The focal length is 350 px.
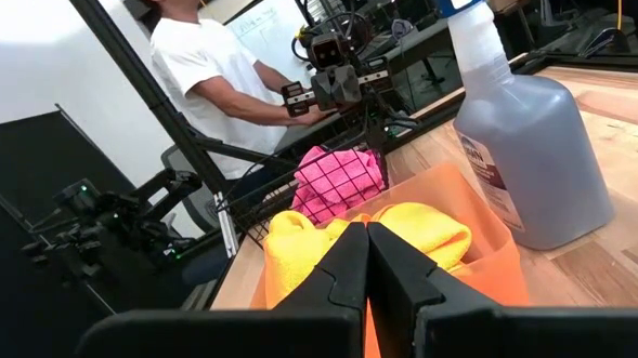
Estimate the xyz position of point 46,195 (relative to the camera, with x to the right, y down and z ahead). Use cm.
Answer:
(-167.3, 10.0, 222.7)

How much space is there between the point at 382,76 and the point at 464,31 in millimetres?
294

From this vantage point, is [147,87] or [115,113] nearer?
[147,87]

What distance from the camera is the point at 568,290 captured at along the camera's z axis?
0.849 feet

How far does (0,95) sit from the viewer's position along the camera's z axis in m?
2.463

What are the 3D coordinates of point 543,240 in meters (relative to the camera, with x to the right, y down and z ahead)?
(0.196, 0.054, 0.297)

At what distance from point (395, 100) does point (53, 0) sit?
3.216m

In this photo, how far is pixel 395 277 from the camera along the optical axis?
70mm

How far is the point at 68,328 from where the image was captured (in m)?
1.925

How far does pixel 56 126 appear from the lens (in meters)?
2.621

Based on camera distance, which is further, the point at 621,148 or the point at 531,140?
the point at 621,148

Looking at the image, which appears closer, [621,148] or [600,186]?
[600,186]

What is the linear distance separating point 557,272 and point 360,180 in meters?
0.316

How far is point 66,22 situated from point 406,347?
12.186 ft

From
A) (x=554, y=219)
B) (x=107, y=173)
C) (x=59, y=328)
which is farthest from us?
(x=107, y=173)

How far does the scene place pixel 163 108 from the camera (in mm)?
743

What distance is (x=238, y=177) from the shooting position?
856 millimetres

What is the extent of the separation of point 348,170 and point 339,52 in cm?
19.1

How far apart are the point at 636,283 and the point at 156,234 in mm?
899

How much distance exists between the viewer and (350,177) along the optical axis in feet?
1.818

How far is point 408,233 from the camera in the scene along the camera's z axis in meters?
0.306

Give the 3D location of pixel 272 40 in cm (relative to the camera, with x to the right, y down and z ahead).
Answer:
(-50.2, -150.6, 384.1)

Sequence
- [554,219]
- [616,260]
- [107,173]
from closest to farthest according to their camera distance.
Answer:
[616,260], [554,219], [107,173]
